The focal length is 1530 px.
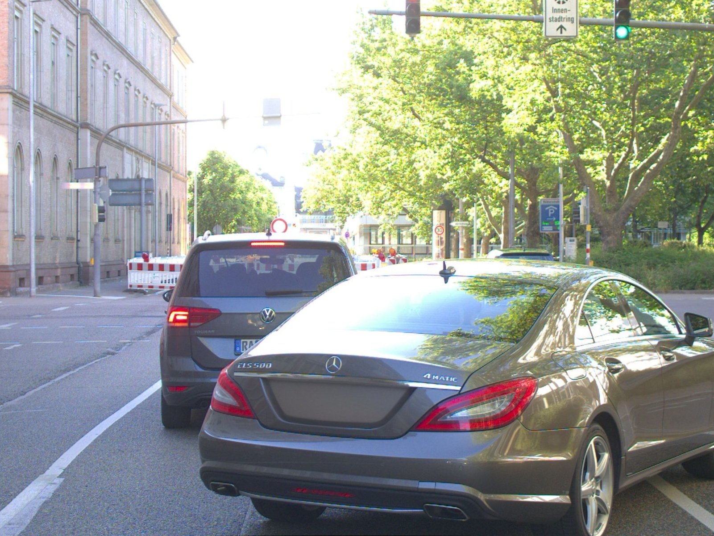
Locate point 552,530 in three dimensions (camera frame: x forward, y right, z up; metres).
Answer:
(7.13, 0.91, -1.21)

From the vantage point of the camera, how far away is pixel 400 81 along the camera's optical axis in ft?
238

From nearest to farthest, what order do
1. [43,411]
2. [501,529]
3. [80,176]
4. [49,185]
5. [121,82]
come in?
[501,529], [43,411], [49,185], [80,176], [121,82]

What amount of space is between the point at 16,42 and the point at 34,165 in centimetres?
426

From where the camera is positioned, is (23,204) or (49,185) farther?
(49,185)

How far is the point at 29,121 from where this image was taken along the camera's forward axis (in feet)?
148

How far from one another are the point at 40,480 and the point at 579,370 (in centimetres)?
425

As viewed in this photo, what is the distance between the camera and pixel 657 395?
8.15m

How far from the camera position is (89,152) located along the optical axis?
5609cm

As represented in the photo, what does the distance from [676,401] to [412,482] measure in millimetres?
2474

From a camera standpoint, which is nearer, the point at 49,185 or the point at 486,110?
the point at 49,185

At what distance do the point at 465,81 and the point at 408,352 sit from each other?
59077 mm

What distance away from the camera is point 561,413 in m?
6.97

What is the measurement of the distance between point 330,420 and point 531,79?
165 ft

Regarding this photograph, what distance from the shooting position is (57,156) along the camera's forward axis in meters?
49.8

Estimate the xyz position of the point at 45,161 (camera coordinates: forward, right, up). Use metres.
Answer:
(44.41, -9.07, 3.09)

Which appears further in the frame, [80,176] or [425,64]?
[425,64]

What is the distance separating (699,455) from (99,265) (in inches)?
1903

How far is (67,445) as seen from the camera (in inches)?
467

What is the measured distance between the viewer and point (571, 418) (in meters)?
7.05

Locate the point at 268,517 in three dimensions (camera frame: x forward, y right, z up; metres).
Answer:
(7.95, -0.46, -1.29)

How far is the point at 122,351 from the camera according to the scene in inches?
875

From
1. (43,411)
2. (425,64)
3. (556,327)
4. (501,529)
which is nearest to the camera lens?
(501,529)
